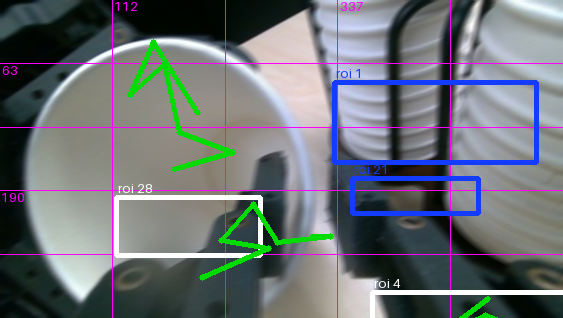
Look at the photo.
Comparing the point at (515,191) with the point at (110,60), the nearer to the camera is the point at (110,60).
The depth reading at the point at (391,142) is 7.4 inches.
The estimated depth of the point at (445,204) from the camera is 6.8 inches.
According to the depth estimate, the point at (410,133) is 7.2 inches from the camera.
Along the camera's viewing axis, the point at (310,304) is 6.7 inches out.
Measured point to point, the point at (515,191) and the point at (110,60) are 6.0 inches apart.
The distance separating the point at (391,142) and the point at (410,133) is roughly 0.5 inches.
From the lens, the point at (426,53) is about 5.9 inches away.
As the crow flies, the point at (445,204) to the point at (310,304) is 4.0 inches.
